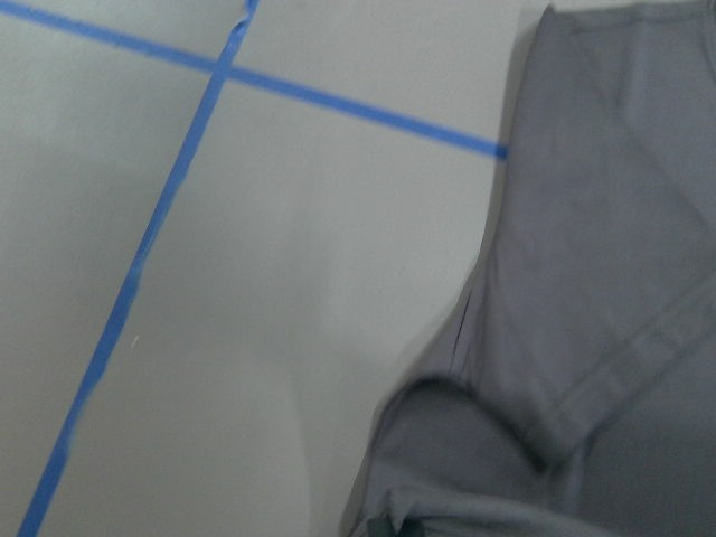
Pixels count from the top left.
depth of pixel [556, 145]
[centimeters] Around 31.7 cm.
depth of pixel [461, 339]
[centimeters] Around 28.9 cm.
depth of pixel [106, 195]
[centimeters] Around 30.8 cm.
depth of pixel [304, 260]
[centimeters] Around 30.3 cm.
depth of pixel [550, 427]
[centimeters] Around 26.7 cm.
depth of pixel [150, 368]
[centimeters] Around 28.7 cm.
